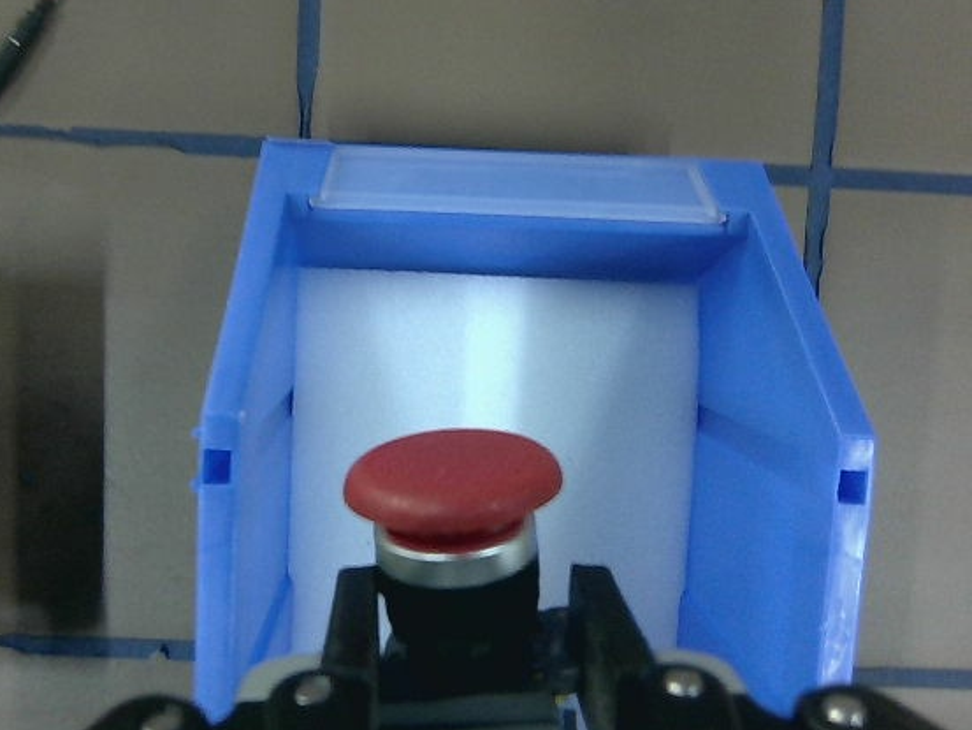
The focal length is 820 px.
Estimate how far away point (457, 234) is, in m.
0.315
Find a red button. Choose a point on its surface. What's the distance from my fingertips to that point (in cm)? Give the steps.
Where the fingertips would meet: at (473, 620), depth ≈ 16.0 cm
Red button: at (447, 489), depth ≈ 14.4 cm
Forward = object depth - fingertip depth = 14.4 - 16.0 = -1.6 cm
Right of the fingertips ≈ -0.6 cm
Down from the fingertips ≈ -2.9 cm
Straight-line distance = sqrt(forward^2 + right^2 + down^2) = sqrt((-1.6)^2 + (-0.6)^2 + (-2.9)^2) = 3.4 cm
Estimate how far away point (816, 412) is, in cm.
25.7
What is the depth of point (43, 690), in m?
0.387
